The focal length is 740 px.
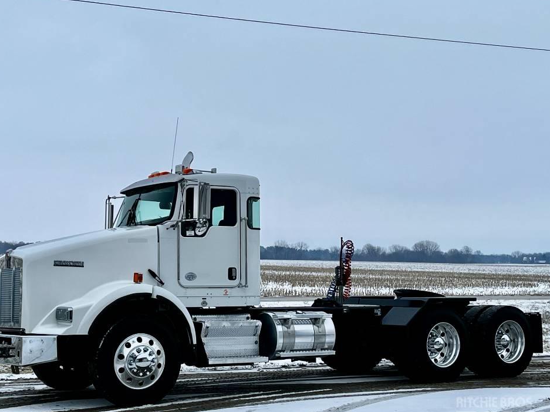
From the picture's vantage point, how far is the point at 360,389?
11089mm

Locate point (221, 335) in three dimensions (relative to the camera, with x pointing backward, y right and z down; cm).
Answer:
(-1050, -76, 184)

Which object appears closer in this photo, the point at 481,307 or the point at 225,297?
the point at 225,297

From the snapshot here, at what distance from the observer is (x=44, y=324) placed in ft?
31.0

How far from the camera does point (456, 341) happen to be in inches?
503

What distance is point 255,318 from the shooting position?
1103 cm

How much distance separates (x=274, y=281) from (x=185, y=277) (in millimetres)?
35035

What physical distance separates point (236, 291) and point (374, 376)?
12.6 ft

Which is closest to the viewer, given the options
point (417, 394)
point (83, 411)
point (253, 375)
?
point (83, 411)

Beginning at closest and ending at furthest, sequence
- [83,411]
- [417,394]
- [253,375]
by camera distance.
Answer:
[83,411] → [417,394] → [253,375]

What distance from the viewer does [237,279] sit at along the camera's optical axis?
35.4ft

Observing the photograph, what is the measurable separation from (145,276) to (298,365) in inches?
230

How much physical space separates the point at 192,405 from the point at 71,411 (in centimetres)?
151

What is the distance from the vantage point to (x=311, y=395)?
1046cm

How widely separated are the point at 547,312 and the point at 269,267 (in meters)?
50.5

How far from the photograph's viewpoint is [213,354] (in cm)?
1030

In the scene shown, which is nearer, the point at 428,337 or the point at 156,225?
the point at 156,225

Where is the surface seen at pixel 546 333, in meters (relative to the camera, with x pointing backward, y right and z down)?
(-23.32, 8.56, 4.02)

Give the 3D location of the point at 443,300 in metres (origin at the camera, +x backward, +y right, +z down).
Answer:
(-12.90, 2.94, 1.64)

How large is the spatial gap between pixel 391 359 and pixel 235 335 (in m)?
3.42

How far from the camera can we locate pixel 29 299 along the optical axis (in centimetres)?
947

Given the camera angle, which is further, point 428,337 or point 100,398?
point 428,337

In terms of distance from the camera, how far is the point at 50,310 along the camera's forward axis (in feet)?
31.2
